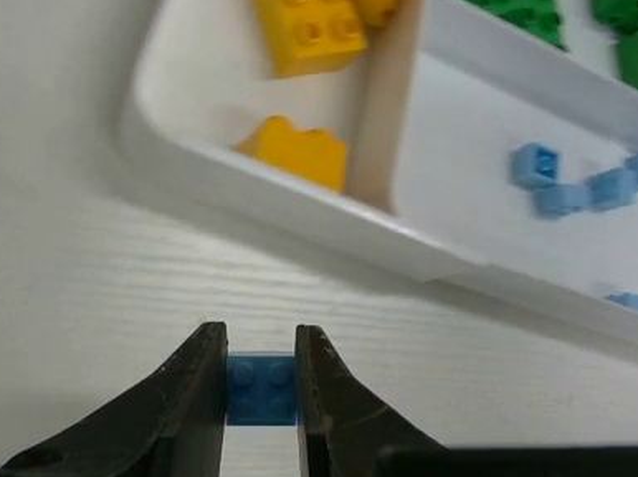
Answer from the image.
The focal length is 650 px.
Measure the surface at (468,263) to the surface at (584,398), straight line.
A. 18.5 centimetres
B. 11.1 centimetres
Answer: B.
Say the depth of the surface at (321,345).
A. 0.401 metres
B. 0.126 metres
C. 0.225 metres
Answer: B.
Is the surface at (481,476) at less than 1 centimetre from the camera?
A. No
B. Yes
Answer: A.
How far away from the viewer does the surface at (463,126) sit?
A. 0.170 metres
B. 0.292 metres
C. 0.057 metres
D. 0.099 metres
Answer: B.
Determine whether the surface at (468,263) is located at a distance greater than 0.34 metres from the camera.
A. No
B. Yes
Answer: A.
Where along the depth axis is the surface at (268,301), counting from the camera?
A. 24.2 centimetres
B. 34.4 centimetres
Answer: A.
